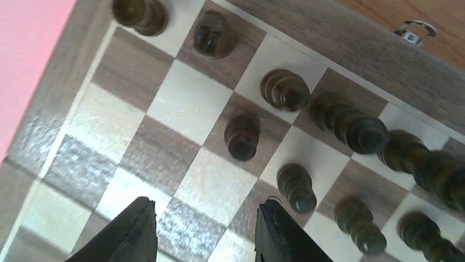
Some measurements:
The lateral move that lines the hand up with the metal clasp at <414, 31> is 9.7 centimetres right.
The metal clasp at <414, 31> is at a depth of 15.0 centimetres.
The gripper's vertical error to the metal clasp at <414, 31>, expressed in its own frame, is 3.8 centimetres up.
